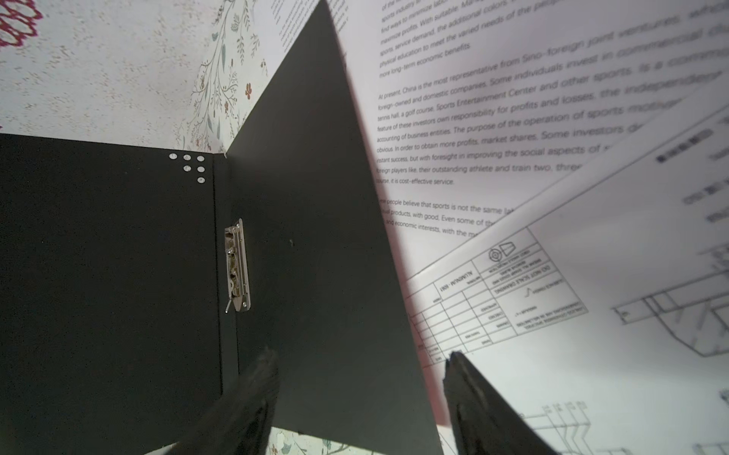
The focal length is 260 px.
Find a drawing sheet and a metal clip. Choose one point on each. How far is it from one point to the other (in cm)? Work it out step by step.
Drawing sheet: pixel (581, 300), depth ≈ 10.5 cm
Metal clip: pixel (239, 292), depth ≈ 31.4 cm
Difference across the image ≈ 24.8 cm
Depth difference = 31.4 - 10.5 = 20.9 cm
Straight-line distance = √(difference across the image² + depth difference²) = √(24.8² + 20.9²) = 32.4 cm
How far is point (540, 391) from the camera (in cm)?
11.6
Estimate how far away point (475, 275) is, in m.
0.13
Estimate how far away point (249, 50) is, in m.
0.29
